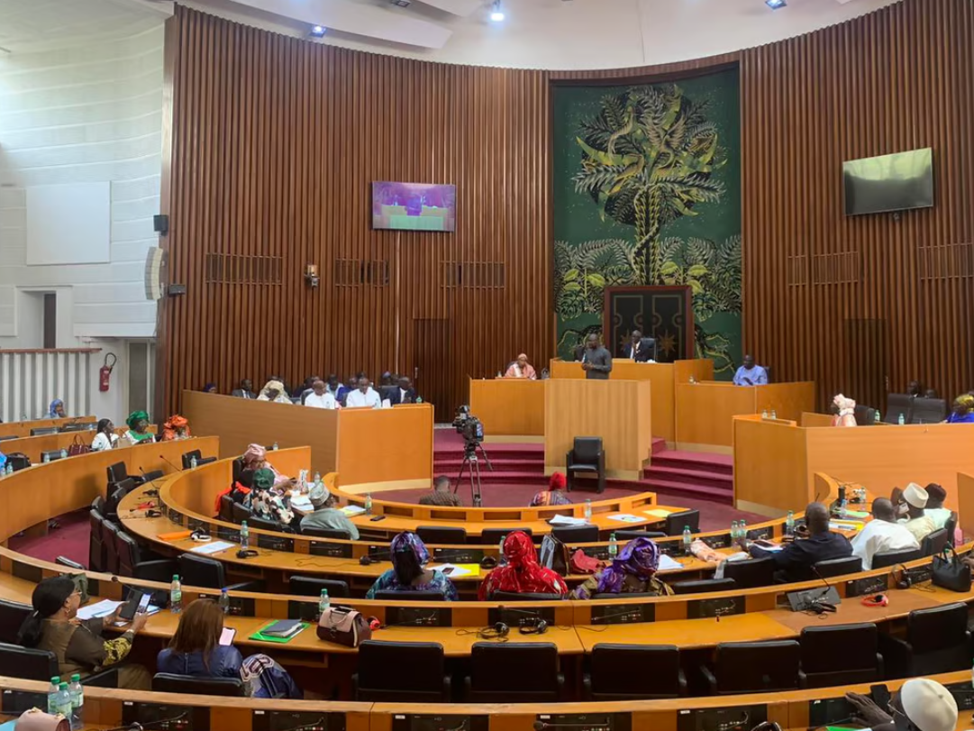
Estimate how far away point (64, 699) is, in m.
2.85
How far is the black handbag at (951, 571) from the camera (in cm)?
455.5
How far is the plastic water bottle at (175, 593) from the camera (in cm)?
433.6
